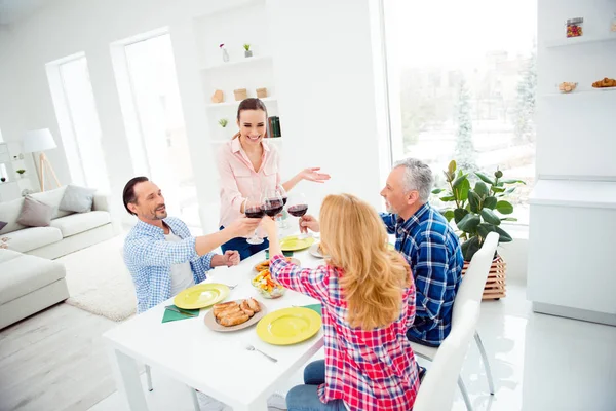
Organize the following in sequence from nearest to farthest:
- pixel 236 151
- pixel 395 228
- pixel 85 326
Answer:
1. pixel 395 228
2. pixel 236 151
3. pixel 85 326

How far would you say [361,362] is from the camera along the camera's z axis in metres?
1.29

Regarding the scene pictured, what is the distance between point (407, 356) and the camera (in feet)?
4.42

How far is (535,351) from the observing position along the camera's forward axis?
7.86ft

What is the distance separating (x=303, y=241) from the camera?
2.23m

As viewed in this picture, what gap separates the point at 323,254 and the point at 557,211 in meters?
1.76

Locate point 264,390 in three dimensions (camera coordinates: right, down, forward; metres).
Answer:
(-0.12, 0.51, 1.19)

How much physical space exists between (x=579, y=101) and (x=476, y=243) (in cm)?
111

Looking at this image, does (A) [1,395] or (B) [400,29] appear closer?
(A) [1,395]

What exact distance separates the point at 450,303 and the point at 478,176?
4.62 feet

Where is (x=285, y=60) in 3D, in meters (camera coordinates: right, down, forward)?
(-0.20, -1.31, 3.92)

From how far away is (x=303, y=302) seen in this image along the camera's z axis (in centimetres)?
164

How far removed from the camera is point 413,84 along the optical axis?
3699mm

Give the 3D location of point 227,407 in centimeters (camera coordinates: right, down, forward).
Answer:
(-40, 101, 217)

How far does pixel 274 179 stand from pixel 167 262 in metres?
0.90

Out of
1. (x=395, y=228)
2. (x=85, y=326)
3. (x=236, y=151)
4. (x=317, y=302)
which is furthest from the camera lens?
(x=85, y=326)

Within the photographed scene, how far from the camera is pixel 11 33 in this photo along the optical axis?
6.81 metres

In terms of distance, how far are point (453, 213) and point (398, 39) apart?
1.65m

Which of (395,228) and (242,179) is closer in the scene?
(395,228)

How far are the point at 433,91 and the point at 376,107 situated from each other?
19.4 inches

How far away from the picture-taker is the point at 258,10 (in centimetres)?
412

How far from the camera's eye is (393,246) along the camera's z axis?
2.10 m

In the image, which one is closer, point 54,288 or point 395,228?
point 395,228
